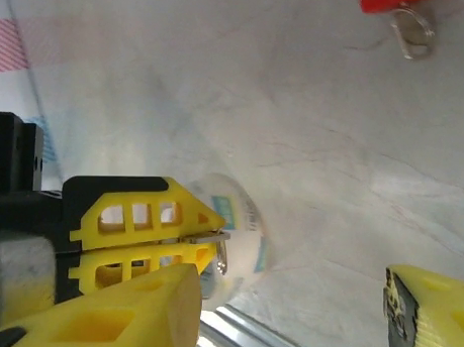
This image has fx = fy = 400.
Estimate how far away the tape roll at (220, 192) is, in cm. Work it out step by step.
True size ≈ 9.4 cm
Opposite edges: (222, 174), (237, 293)
Size in the image = sqrt((237 - 222)^2 + (293 - 174)^2) = 120 px
Depth = focal length * true size / size in the image = 400 * 9.4 / 120 = 31.3 cm
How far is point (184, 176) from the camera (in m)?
0.38
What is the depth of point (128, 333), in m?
0.06
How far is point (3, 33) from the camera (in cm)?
67.7
